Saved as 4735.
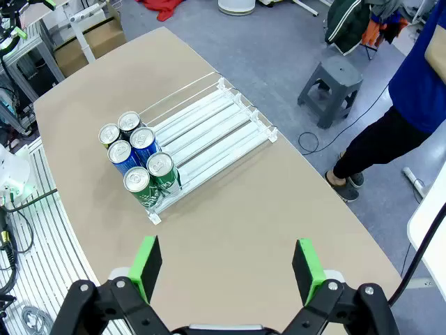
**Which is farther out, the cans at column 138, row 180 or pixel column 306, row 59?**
pixel column 306, row 59

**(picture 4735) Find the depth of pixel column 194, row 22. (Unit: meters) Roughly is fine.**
2.2

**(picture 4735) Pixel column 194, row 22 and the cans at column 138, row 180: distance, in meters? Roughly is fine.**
2.3

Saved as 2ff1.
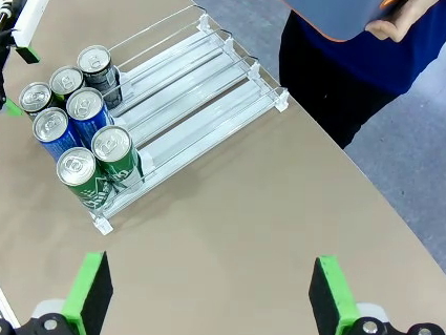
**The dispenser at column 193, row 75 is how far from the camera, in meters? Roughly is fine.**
0.7

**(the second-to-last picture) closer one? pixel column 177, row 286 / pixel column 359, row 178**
pixel column 177, row 286

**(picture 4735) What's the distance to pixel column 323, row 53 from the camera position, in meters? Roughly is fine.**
2.0

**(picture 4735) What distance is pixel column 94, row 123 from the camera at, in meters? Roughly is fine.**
0.7

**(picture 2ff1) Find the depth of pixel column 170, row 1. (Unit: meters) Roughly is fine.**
0.7

